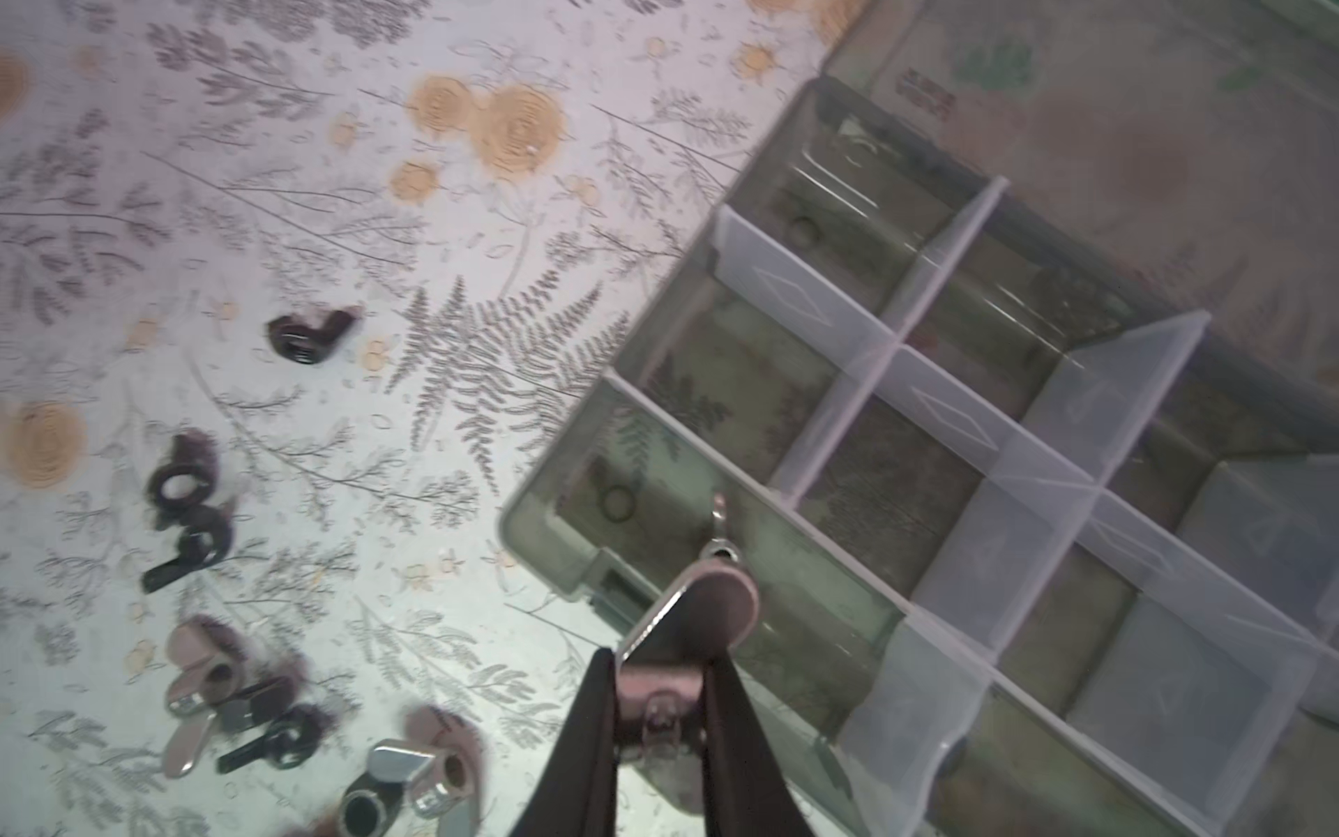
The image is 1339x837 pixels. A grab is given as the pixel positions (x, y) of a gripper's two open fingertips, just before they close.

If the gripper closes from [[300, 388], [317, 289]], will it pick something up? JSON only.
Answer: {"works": true}

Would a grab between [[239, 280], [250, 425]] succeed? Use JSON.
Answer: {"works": false, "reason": "misses"}

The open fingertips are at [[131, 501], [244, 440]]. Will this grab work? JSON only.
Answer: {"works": true}

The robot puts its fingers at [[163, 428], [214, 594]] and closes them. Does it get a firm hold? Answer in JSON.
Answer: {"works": true}

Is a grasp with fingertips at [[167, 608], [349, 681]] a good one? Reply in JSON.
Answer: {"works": false, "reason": "slips"}

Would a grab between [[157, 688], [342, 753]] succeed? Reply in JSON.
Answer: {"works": true}

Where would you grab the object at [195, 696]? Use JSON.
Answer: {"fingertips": [[144, 671], [327, 747]]}

